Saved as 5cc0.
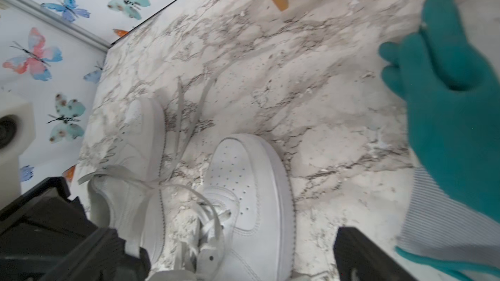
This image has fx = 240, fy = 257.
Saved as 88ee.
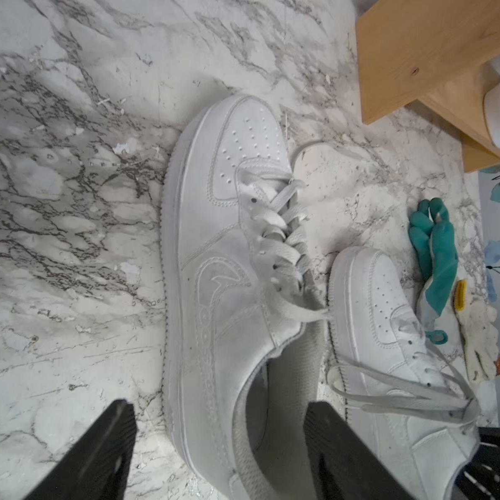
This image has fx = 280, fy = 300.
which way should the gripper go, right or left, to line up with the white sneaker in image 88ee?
Right
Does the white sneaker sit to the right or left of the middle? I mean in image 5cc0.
Left
